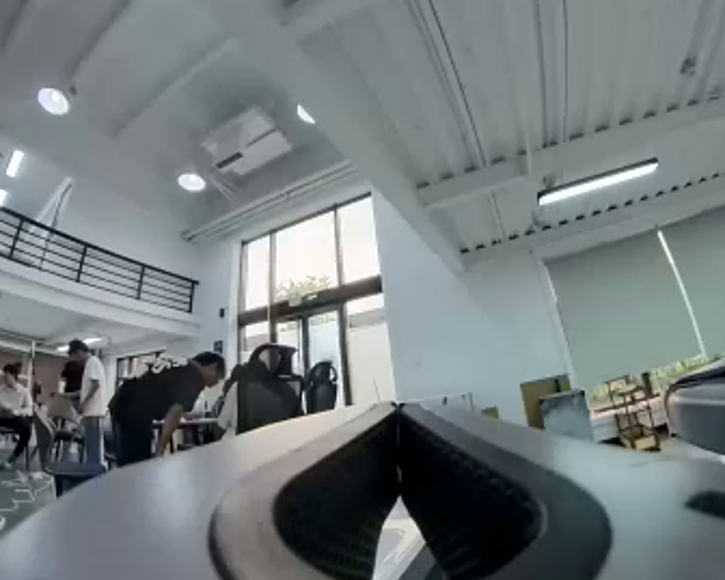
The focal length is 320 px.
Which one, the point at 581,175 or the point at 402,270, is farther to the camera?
the point at 402,270

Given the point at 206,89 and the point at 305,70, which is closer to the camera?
the point at 305,70

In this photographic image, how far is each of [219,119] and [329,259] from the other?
344.9 centimetres

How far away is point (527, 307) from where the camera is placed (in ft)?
13.31

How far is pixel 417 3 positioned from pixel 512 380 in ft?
13.54

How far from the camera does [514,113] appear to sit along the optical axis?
1997 millimetres

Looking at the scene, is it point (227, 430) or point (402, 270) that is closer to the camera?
point (227, 430)

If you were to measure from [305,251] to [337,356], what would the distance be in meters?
2.21

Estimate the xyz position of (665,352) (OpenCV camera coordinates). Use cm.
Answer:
(384.1, 93.8, 320.6)

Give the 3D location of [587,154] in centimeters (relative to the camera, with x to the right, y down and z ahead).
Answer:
(191.6, -112.8, 224.0)

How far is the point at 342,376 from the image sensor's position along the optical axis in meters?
5.36

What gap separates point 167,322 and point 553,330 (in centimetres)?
695.8

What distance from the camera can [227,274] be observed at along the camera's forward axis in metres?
6.93

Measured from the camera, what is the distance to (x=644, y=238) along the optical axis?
3563 mm

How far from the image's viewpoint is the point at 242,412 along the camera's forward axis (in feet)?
5.15

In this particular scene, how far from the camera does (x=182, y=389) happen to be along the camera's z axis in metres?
1.95

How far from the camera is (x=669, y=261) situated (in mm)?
3351

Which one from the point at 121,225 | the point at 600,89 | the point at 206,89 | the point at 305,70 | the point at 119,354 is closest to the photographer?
the point at 305,70

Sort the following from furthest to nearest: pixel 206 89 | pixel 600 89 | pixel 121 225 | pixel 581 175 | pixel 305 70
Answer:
pixel 121 225
pixel 206 89
pixel 581 175
pixel 600 89
pixel 305 70

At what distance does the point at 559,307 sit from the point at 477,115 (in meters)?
3.05

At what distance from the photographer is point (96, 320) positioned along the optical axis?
5.65 meters

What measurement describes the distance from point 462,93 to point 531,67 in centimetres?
48.8

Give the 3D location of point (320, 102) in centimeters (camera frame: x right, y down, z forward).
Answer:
(-24.8, -101.4, 160.2)
